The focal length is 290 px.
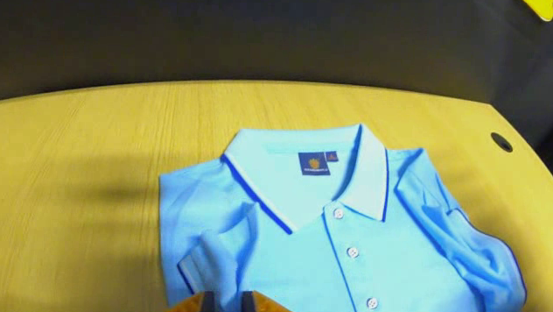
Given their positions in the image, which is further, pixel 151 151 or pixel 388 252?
pixel 151 151

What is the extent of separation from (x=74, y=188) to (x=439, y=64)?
0.493 m

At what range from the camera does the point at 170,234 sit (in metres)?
0.188

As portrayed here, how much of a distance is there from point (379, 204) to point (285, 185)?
8.9cm

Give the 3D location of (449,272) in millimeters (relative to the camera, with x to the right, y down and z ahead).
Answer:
(161, 112, 197)

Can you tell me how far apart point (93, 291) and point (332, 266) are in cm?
17.6

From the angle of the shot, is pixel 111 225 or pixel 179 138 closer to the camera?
pixel 111 225

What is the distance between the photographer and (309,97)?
0.358 metres

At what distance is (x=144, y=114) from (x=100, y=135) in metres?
0.059

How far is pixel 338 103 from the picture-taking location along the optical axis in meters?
0.358

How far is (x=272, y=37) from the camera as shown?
28.7cm

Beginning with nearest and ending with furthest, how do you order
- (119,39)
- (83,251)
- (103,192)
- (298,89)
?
(83,251), (103,192), (119,39), (298,89)

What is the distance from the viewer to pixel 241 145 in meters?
0.266

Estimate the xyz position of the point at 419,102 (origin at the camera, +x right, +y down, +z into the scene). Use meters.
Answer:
(0.235, -0.099, 0.408)

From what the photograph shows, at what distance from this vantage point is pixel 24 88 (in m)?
0.255

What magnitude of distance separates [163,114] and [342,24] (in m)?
0.234

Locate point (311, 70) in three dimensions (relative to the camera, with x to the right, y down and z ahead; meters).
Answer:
(0.048, -0.126, 0.349)

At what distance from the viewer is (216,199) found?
0.730ft

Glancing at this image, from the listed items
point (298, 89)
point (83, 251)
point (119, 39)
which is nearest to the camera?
point (83, 251)

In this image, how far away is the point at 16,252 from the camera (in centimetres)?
13.9

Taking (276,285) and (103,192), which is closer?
(276,285)

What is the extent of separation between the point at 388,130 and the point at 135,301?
1.109ft

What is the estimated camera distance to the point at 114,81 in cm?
30.4
